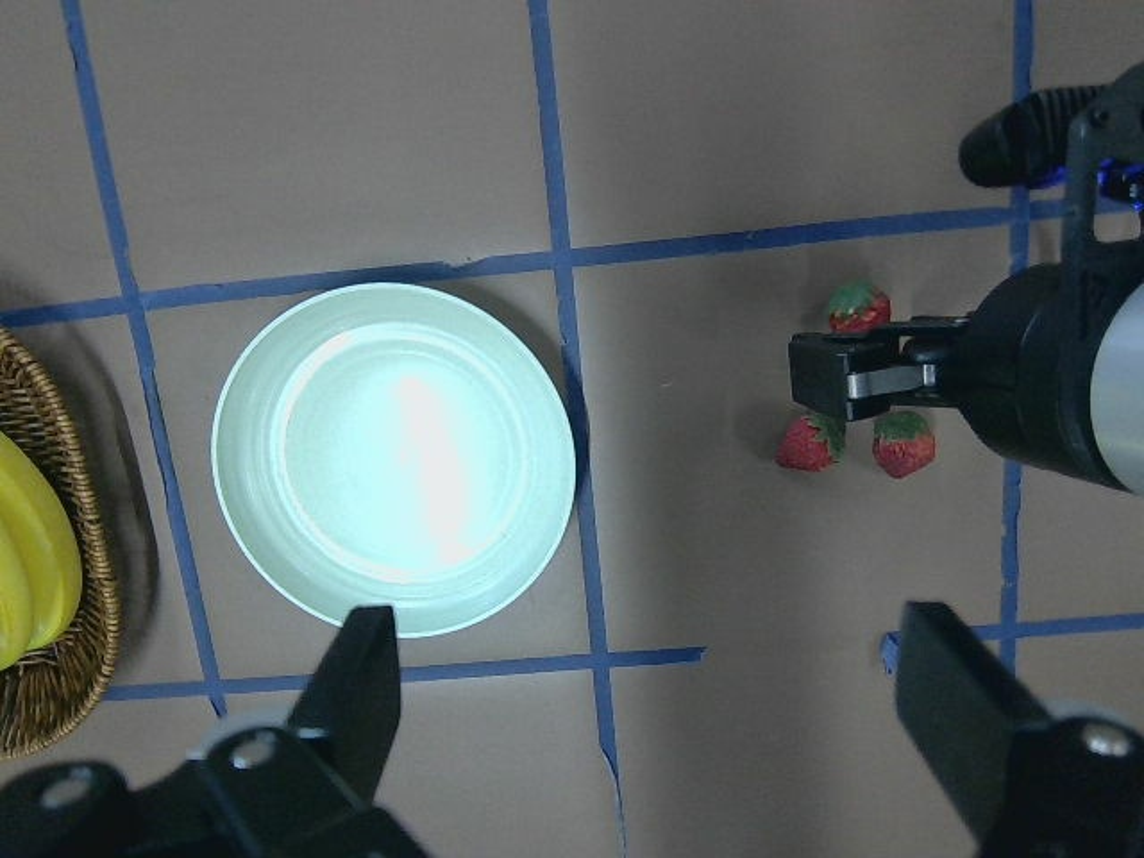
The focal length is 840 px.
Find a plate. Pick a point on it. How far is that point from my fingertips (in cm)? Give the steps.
Where the fingertips would meet: pixel (646, 628), depth ≈ 15.9 cm
Plate: pixel (395, 460), depth ≈ 46.4 cm
Ahead = object depth − fingertip depth = 46.4 − 15.9 = 30.5 cm
Right of the fingertips ≈ -11.7 cm
Down from the fingertips ≈ -1.9 cm
Total distance = √(ahead² + right² + down²) = √(30.5² + (-11.7)² + (-1.9)²) = 32.7 cm
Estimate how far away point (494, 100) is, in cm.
42.3
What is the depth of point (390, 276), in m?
0.445
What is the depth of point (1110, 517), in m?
0.466
